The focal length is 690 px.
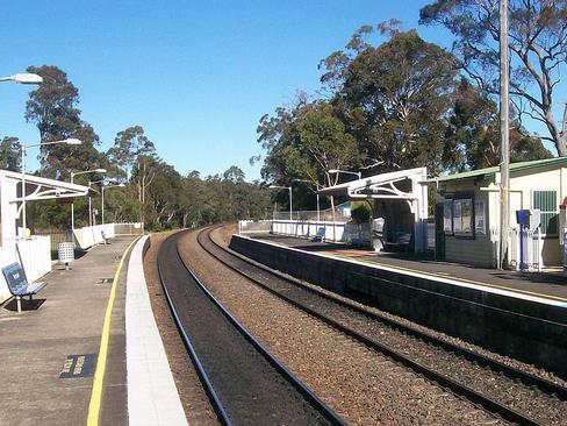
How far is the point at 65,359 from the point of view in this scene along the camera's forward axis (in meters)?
10.3

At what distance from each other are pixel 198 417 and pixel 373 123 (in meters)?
55.9

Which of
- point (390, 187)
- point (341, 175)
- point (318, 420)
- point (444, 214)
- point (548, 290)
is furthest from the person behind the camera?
point (341, 175)

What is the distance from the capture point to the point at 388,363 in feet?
35.4

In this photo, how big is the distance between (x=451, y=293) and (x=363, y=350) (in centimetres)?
230

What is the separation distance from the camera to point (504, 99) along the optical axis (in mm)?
20485

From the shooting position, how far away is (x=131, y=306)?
1582 cm

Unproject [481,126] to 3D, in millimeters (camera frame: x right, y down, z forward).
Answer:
(14377, -6285, 49310)

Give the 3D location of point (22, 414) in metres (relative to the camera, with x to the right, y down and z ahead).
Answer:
(-2.78, 2.15, 7.44)

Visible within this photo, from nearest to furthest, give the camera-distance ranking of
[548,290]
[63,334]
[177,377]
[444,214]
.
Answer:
[177,377] → [63,334] → [548,290] → [444,214]

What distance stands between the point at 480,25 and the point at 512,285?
3192 cm

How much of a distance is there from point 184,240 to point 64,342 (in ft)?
162

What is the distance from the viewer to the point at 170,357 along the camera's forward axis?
11622mm

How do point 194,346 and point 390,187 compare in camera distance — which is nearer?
point 194,346

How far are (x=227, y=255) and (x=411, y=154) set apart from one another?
2419 cm

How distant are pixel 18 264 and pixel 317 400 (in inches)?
439

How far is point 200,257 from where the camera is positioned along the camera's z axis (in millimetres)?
39706

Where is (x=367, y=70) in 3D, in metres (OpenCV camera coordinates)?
(7.31, -12.34, 59.31)

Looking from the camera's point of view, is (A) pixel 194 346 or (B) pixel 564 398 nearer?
(B) pixel 564 398

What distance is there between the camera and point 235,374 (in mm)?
10251

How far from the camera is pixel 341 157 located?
59092mm

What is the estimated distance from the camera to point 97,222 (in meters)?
79.3
